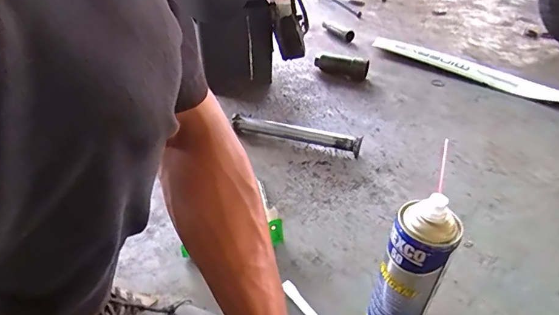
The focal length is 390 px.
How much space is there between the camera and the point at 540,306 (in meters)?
0.54

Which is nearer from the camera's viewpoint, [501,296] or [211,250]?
[211,250]

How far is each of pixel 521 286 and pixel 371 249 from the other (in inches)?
8.55

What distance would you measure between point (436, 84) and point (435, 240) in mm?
824

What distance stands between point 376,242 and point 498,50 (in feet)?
3.26

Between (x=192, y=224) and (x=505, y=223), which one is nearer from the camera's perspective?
(x=192, y=224)

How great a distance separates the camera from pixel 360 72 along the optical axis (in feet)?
3.42

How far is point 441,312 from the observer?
0.52m

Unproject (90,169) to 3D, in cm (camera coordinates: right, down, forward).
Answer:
(-8.1, 0.5, 16.8)

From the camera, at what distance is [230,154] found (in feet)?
1.06

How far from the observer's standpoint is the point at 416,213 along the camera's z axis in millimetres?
388

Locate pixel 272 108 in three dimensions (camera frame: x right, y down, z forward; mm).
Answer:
(-16, -115, 932)

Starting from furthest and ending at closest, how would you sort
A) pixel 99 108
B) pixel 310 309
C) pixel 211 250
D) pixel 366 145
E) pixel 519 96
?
pixel 519 96, pixel 366 145, pixel 310 309, pixel 211 250, pixel 99 108

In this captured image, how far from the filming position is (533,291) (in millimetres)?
558

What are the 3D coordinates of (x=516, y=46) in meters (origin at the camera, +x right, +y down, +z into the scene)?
(0.776, -0.363, 1.287)

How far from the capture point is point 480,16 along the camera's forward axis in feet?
5.06

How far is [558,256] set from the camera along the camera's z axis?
0.62 meters

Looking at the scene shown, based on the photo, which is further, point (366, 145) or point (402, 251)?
point (366, 145)

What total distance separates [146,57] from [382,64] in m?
1.09

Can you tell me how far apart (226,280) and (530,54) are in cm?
131.0

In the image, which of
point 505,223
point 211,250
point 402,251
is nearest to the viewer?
point 211,250

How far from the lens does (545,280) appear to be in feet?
1.88

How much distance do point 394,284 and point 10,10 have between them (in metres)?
0.41
